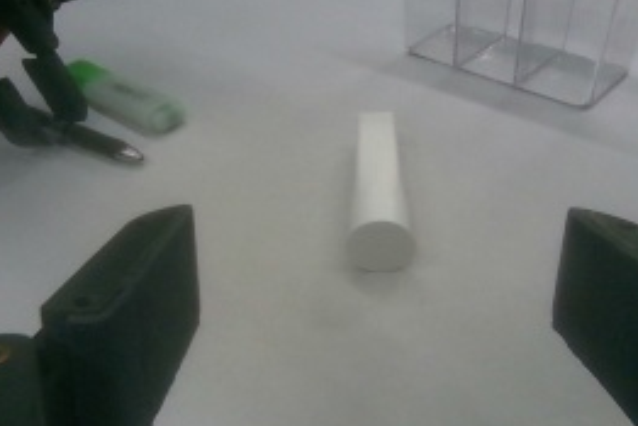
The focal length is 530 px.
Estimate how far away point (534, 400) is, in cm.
16.7
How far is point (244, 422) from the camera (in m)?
0.170
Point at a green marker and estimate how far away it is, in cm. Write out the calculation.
Position in the image: (122, 98)
Opposite edges: (114, 119), (131, 81)
Apparent span = √((131 - 114)² + (119 - 81)²) = 42 px
True span ≈ 2.6 cm
Depth = focal length × true span / apparent span = 530 × 2.6 / 42 = 32.8 cm
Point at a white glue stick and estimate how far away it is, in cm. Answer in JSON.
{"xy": [381, 242], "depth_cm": 20.3}
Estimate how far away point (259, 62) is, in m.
0.367
